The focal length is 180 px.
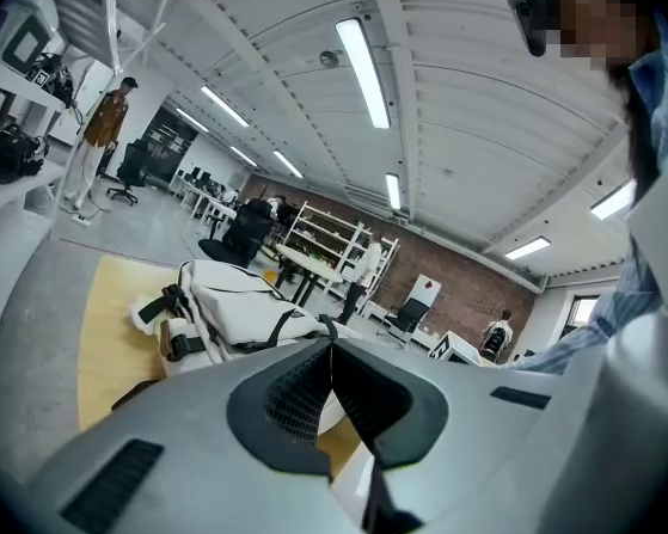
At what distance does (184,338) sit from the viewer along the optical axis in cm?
19.5

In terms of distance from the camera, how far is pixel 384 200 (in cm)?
429.2

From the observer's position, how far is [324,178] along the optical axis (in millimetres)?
4730

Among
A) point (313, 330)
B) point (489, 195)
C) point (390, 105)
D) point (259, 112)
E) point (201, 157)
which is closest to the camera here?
point (313, 330)

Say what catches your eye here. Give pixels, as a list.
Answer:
- table (109, 329)
- backpack (240, 306)

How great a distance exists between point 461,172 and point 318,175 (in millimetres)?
3729

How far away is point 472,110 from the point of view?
1209 millimetres

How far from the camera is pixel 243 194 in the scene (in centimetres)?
493.9

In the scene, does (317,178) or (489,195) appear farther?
(317,178)

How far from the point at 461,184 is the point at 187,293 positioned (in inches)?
135.93

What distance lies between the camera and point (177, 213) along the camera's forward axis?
10.939 ft

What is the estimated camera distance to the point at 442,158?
213.4cm

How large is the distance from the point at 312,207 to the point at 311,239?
103.7 centimetres

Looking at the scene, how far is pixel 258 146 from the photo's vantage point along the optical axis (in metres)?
4.459

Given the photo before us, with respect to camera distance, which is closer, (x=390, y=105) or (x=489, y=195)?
(x=390, y=105)

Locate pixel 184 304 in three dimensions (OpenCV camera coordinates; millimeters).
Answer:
(-269, 72, 270)

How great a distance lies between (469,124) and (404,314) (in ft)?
10.760

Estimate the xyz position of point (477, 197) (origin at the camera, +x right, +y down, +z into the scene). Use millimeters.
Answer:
(2435, -1123, 2475)
